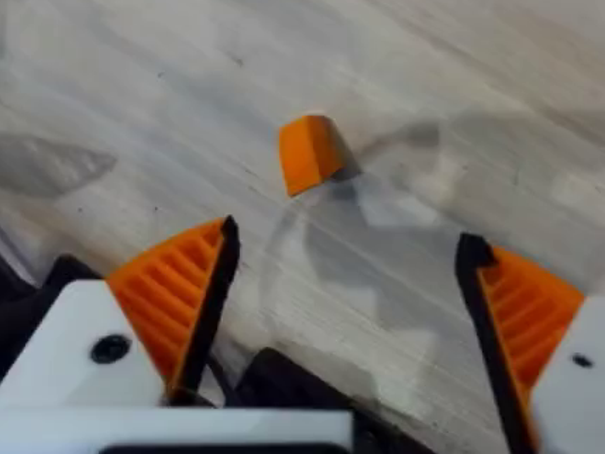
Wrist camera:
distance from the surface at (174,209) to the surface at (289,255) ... 3.6in
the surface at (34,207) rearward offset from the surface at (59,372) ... 10.7in
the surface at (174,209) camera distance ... 15.2in
